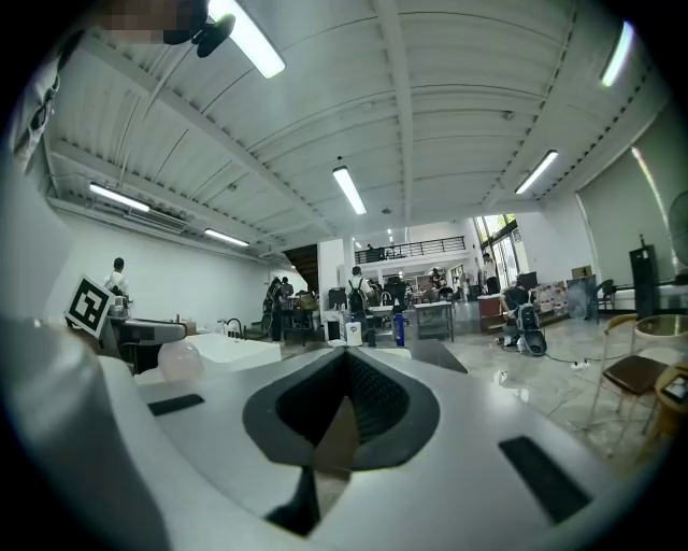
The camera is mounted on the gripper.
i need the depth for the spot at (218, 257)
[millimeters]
The depth is 4505 millimeters.
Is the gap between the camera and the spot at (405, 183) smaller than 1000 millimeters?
no
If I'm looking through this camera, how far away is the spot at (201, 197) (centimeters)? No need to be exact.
It's roughly 241 centimeters from the lens.
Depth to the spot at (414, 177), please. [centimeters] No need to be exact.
Estimated at 252 centimeters.
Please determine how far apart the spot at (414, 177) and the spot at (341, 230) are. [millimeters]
Estimated: 2394 millimeters.
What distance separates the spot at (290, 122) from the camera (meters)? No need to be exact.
That's 1.44 meters.
